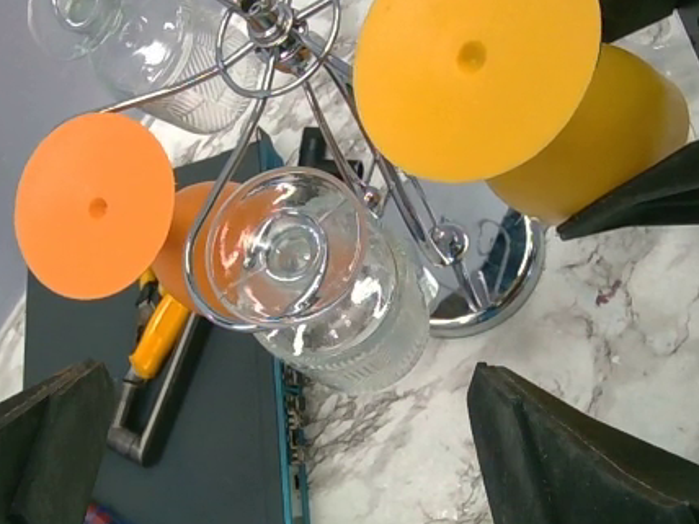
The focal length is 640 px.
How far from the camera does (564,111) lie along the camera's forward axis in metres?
0.179

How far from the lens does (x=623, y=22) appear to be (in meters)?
0.295

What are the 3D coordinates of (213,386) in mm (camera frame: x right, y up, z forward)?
(-119, -108, 547)

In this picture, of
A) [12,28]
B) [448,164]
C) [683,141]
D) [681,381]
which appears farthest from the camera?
[12,28]

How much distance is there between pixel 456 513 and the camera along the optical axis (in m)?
0.490

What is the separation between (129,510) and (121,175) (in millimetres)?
399

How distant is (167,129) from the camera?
70.4 cm

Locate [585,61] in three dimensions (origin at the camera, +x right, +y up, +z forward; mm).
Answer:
(63, 54, 178)

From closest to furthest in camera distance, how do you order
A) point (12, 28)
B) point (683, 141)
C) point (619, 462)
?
point (619, 462), point (683, 141), point (12, 28)

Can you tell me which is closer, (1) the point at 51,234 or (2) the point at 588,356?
(1) the point at 51,234

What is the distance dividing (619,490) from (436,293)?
1.482 feet

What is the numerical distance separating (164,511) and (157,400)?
96 millimetres

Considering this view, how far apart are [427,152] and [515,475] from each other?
0.109 meters

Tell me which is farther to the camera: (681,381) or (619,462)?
(681,381)

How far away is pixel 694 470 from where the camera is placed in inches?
3.37

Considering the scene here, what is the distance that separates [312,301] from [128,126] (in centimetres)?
11.1

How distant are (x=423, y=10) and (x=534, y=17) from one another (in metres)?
0.034

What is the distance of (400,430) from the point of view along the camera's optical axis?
20.60 inches

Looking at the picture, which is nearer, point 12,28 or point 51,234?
point 51,234

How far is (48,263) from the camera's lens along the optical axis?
25.3 centimetres

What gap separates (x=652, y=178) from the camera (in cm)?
25.4

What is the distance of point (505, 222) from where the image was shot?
0.525 metres

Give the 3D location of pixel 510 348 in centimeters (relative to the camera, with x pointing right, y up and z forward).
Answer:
(12.7, -6.9, 51.1)
